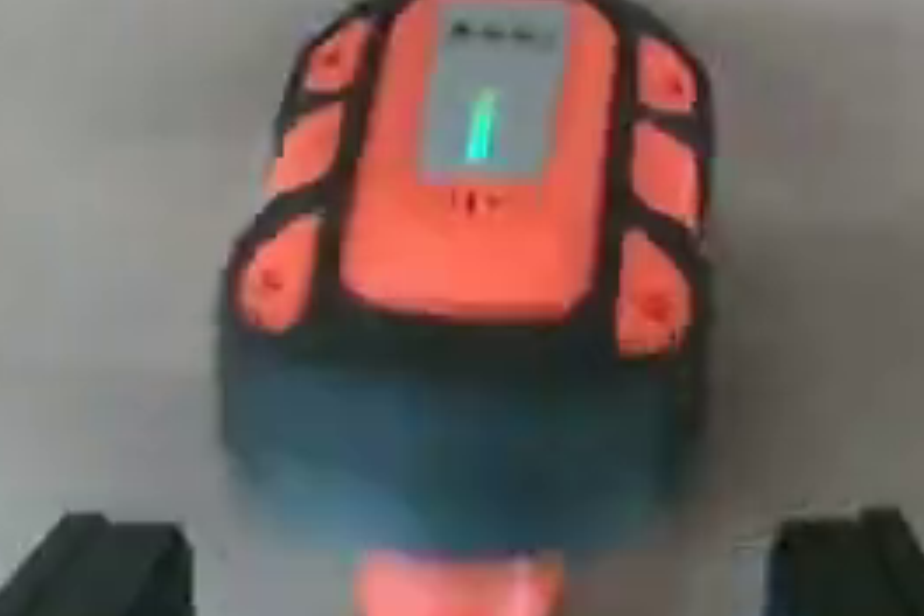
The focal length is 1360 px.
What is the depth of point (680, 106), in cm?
22.0
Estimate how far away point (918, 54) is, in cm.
25.4
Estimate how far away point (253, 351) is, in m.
0.175
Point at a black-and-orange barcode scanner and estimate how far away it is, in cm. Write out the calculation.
Location: (467, 292)
Edge pixels: (233, 454), (688, 463)
Span in the image = √((688 - 233)² + (463 - 454)²) = 455 px
True span ≈ 6.0 cm
Distance = focal length · true span / span in the image = 1360 · 6.0 / 455 = 17.9 cm
